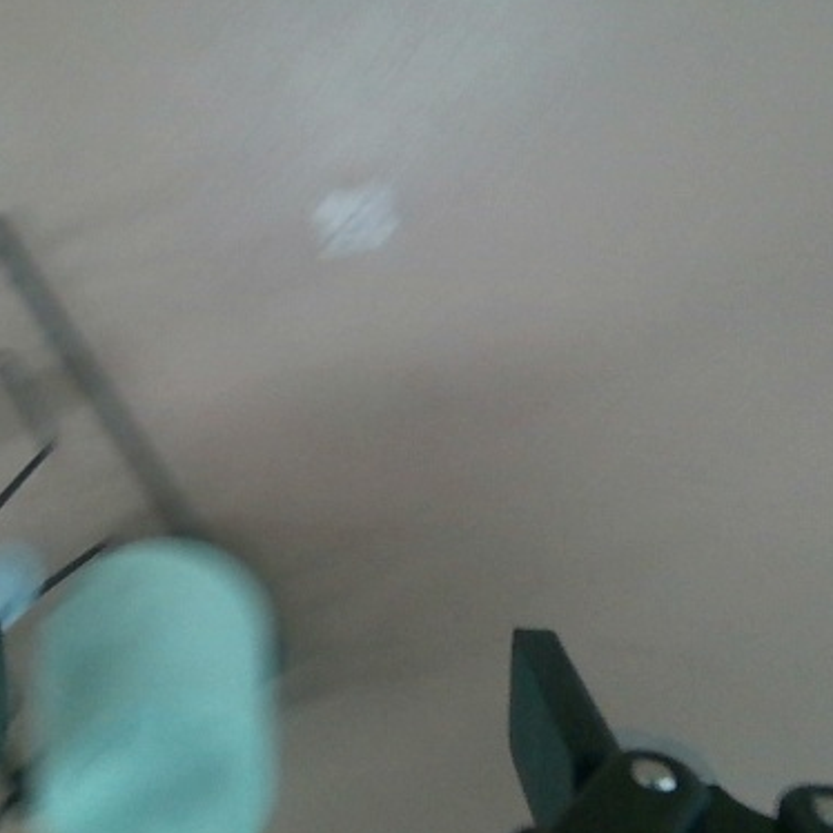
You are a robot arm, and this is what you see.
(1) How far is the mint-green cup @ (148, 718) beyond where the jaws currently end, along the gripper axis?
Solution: I'd say 10.8 cm.
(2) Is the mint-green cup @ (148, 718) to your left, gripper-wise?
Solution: yes
